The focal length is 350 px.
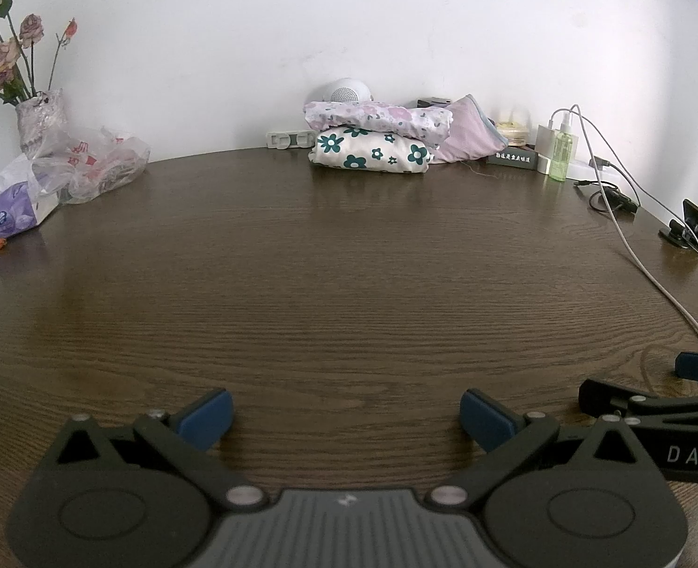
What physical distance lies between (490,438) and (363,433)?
5.8 cm

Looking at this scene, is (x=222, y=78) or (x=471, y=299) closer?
(x=471, y=299)

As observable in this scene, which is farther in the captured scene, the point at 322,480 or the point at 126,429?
the point at 322,480

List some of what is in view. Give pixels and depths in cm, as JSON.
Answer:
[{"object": "counter", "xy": [348, 263], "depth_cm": 26.8}, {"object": "plastic bag", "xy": [96, 164], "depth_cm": 47.1}]

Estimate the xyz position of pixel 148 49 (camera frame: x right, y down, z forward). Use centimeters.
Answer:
(-40.9, -49.4, 51.1)

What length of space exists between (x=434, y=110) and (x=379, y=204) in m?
0.177

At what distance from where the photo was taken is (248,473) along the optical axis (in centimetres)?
12.9

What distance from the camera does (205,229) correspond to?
0.325 metres

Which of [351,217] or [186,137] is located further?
[186,137]

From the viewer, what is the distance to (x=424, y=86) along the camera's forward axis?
1.943 ft

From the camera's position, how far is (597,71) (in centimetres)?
52.4

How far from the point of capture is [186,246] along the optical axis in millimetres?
296

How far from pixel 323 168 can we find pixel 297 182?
0.069m

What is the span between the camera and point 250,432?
0.146 m

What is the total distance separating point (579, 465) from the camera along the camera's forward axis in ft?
0.191

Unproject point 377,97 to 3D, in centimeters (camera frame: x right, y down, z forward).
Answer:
(5.4, -36.1, 60.6)

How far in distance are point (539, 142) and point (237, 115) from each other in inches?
23.35

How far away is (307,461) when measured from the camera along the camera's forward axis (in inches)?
5.29
